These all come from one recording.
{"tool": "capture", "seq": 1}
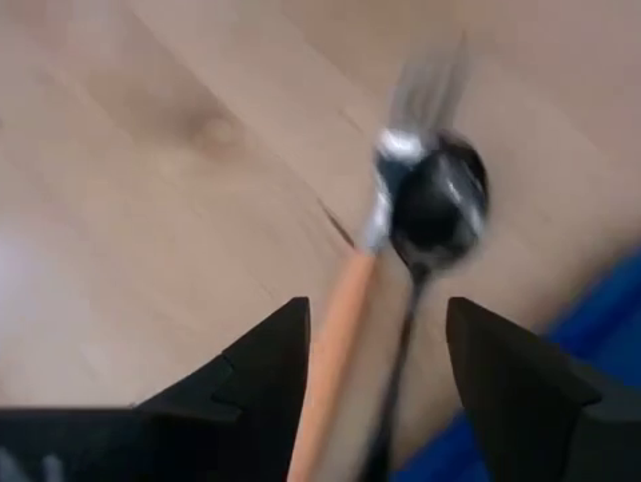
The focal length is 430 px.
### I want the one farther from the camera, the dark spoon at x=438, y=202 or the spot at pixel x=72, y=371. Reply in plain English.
The spot at pixel x=72, y=371 is further away.

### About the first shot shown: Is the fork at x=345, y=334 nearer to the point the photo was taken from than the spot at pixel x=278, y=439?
no

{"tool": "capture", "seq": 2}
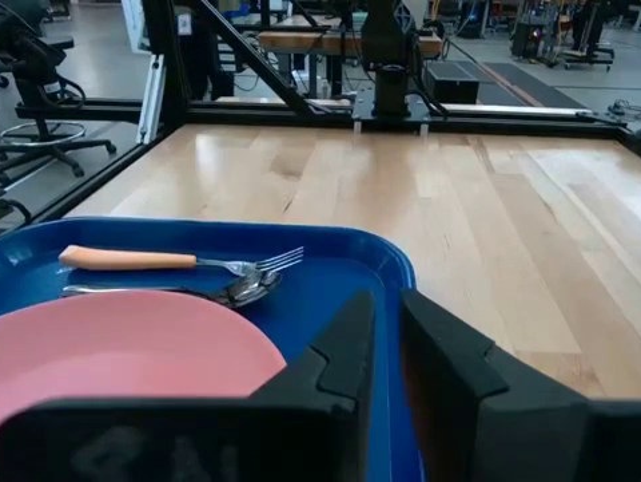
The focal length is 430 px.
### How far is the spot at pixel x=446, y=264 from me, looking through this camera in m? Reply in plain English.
Depth: 0.370 m.

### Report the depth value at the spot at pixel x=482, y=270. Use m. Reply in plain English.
0.362 m, roughly.

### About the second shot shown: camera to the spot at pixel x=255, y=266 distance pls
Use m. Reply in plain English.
Estimated at 0.341 m.

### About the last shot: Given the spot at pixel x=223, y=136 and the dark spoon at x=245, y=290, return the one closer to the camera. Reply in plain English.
The nearer one is the dark spoon at x=245, y=290.

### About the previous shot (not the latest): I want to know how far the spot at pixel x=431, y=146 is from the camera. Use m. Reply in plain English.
Estimated at 0.177 m.

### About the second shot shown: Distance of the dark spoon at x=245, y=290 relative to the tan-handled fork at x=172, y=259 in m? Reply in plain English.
Close to 0.077 m.

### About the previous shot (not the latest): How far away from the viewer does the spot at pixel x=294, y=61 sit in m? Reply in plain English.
The depth is 0.198 m.

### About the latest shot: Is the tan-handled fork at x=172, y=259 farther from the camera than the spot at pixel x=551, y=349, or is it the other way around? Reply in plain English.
The tan-handled fork at x=172, y=259 is further away.

